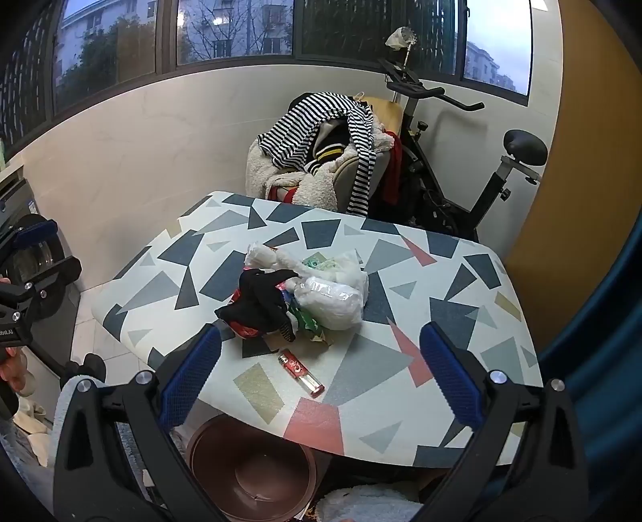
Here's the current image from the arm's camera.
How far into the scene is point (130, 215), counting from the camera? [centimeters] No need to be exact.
about 101 centimeters
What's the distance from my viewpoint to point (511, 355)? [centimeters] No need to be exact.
about 34 centimeters
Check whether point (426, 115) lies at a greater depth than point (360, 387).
yes
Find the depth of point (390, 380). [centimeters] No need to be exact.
about 33 centimeters
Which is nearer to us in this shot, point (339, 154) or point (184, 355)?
point (184, 355)
